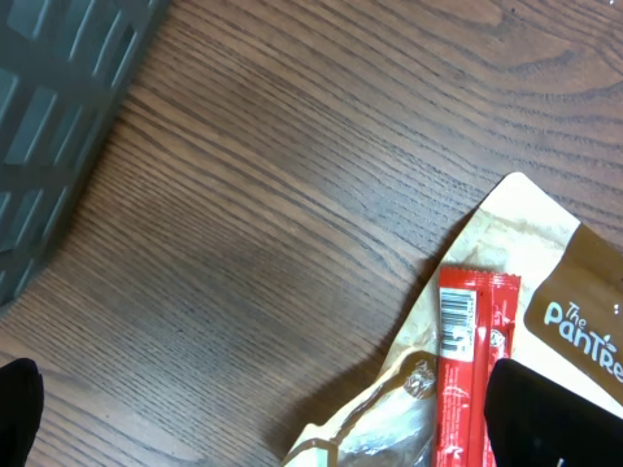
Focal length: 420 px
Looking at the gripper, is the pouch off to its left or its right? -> Right
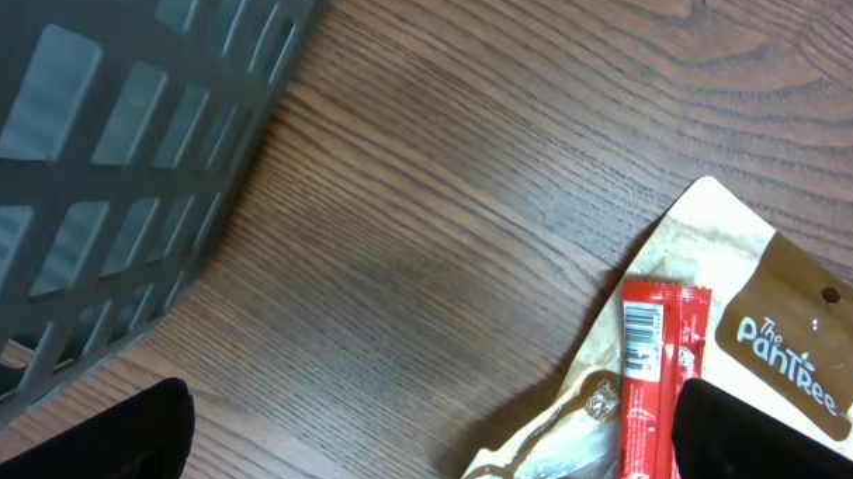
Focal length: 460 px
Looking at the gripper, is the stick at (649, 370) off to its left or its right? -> Right
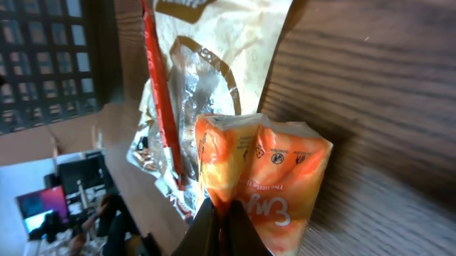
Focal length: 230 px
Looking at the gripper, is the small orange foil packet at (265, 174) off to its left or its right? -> Right
